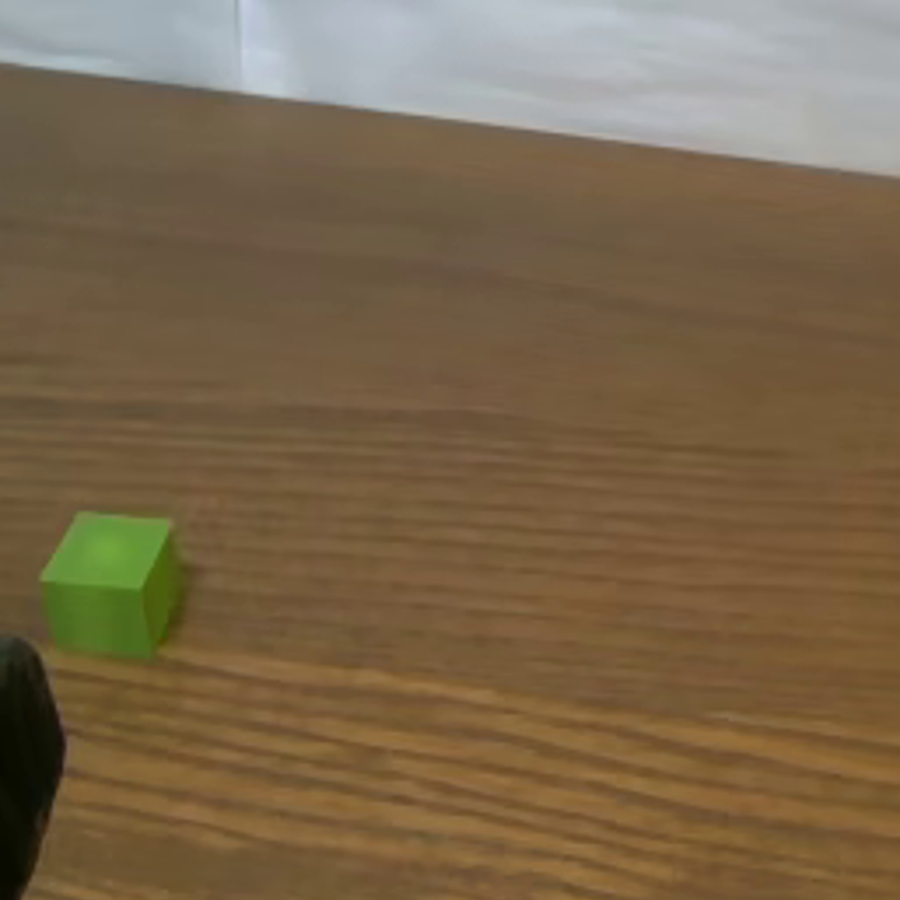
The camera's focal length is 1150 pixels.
The green cube at column 113, row 569 — how wide is it in reality?
(A) 2.0 cm
(B) 3.4 cm
(B) 3.4 cm
